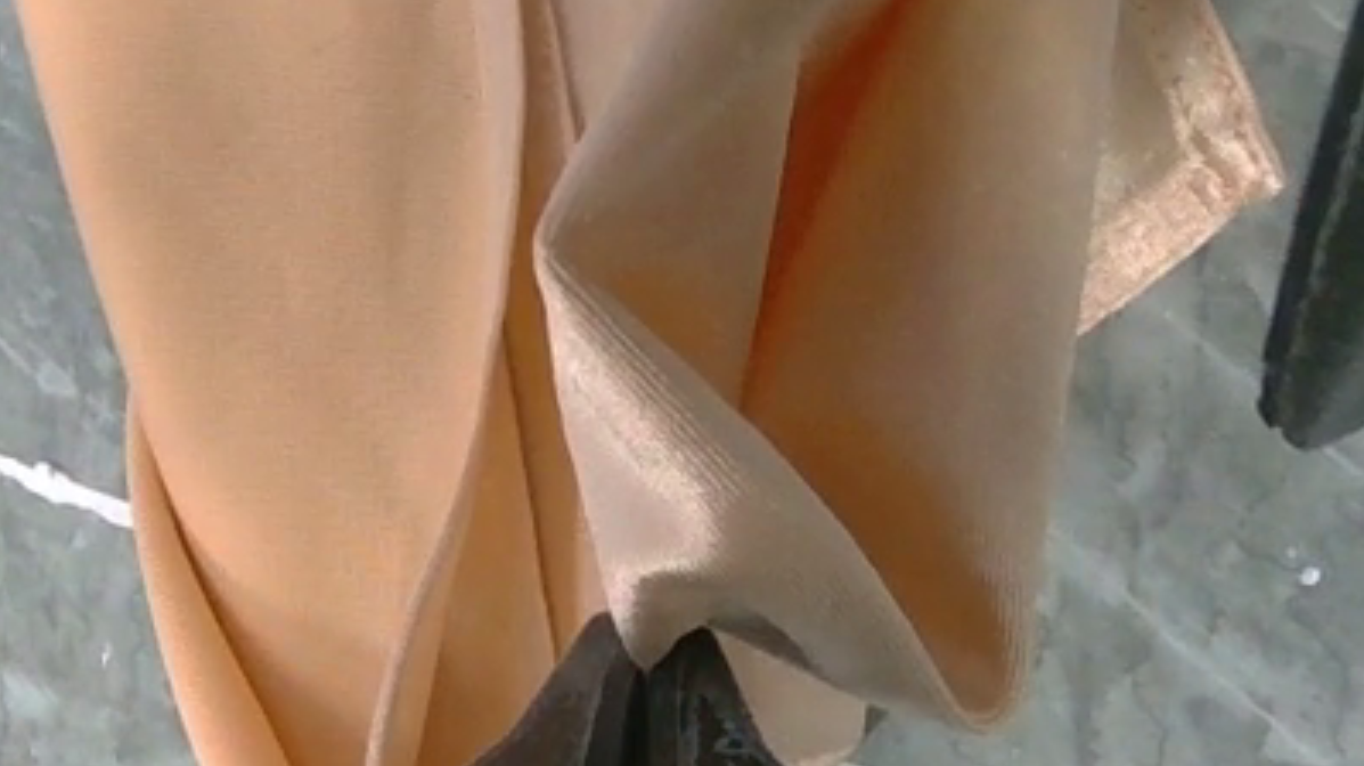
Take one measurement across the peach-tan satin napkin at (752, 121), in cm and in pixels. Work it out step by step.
Physical span ≈ 14.4 cm
Endpoints: (92, 273), (1212, 17)
Span in pixels = sqrt((1212 - 92)^2 + (273 - 17)^2) = 1149 px
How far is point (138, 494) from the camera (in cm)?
20.3
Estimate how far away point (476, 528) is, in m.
0.194
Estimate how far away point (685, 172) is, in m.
0.119
